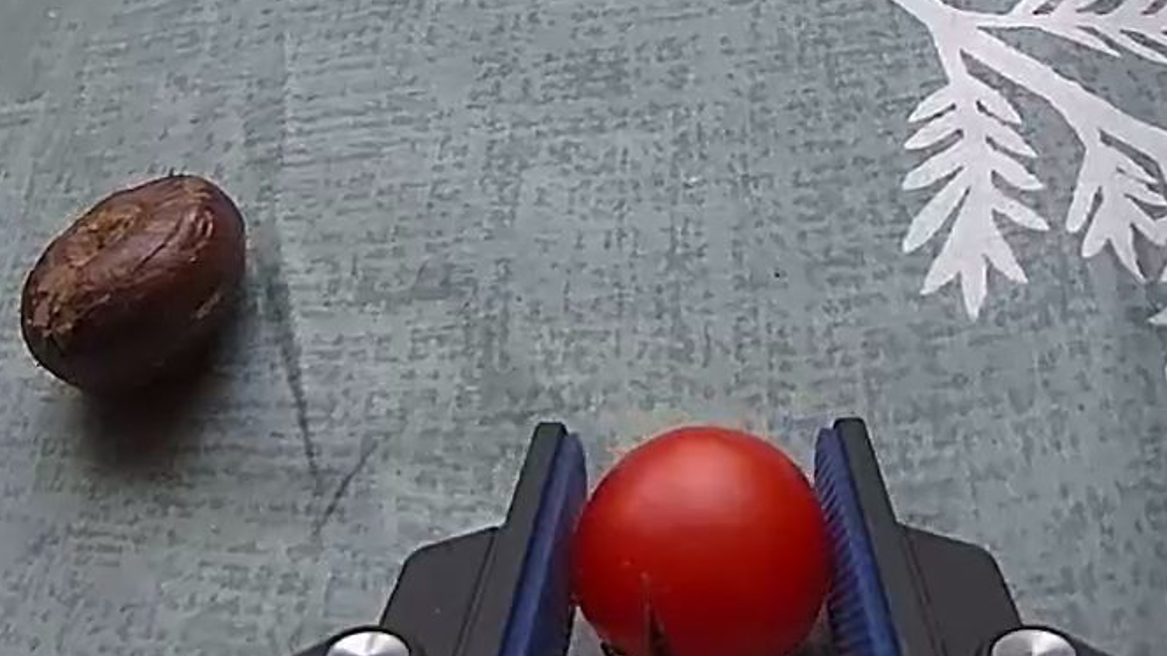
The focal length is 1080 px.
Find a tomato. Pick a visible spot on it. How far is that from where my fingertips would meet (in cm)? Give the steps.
Where the fingertips would meet: pixel (708, 477), depth: about 12.9 cm
Tomato: pixel (701, 549), depth: about 10.1 cm
Forward = object depth - fingertip depth = 10.1 - 12.9 = -2.8 cm
Right of the fingertips: about -0.1 cm
Down from the fingertips: about 0.0 cm
Straight-line distance = sqrt(forward^2 + right^2 + down^2) = sqrt((-2.8)^2 + (-0.1)^2 + 0.0^2) = 2.8 cm
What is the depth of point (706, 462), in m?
0.108
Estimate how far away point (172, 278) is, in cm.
15.0
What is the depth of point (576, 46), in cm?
19.3
